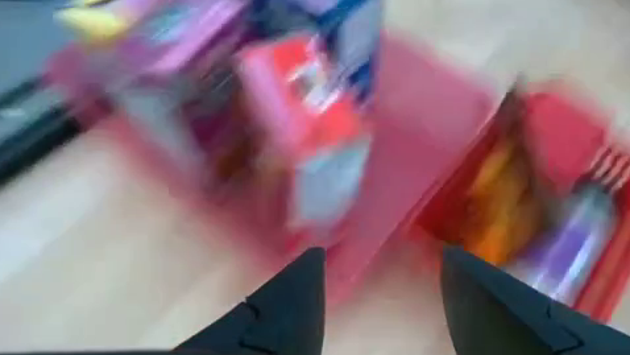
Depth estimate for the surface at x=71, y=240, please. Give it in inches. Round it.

11 inches

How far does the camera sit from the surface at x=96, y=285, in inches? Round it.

11 inches

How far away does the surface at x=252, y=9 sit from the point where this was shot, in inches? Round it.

9 inches

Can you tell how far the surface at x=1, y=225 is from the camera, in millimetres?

297 millimetres

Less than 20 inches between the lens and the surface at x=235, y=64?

yes

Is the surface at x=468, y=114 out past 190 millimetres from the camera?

yes

